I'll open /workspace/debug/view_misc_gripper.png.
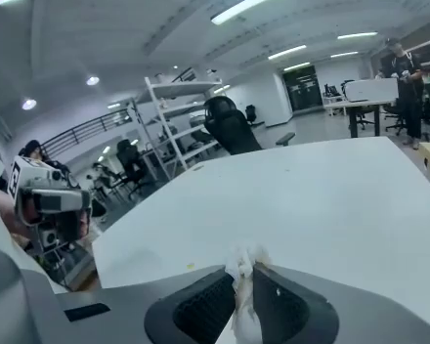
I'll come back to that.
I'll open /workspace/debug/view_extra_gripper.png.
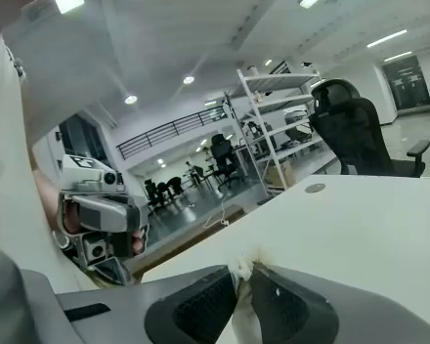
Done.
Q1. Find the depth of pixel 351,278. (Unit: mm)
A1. 90 mm

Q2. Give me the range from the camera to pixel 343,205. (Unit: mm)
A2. 215 mm

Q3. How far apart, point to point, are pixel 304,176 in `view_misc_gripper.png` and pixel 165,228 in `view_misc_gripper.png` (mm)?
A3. 313 mm

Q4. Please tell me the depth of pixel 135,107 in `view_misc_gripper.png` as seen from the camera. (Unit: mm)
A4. 2387 mm

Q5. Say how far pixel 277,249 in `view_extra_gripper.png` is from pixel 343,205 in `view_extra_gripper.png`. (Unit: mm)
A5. 164 mm

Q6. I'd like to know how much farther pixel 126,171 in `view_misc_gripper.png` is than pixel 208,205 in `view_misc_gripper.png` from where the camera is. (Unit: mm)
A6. 2711 mm

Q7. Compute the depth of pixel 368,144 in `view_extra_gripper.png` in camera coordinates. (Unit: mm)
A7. 490 mm

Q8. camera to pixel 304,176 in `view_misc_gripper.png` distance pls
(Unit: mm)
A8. 254 mm

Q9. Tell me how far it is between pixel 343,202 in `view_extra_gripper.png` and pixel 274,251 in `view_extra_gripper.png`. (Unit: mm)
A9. 175 mm

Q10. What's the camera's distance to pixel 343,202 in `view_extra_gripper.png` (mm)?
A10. 219 mm

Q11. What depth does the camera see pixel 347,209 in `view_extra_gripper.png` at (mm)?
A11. 196 mm

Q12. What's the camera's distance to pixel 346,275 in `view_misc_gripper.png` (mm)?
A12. 75 mm

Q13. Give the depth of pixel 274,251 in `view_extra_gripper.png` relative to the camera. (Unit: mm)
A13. 206 mm

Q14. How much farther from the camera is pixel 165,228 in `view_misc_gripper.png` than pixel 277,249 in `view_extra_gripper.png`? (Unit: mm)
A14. 98 mm

